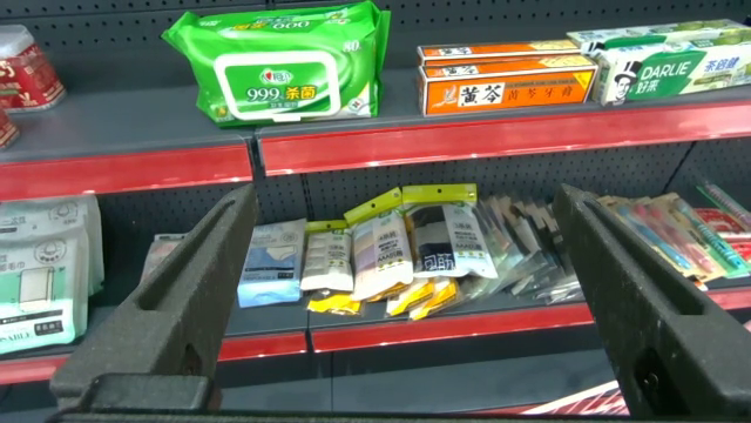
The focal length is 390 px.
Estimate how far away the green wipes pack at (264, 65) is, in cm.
37.8
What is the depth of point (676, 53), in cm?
42.8
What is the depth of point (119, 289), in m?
0.799
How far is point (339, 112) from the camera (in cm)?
41.6
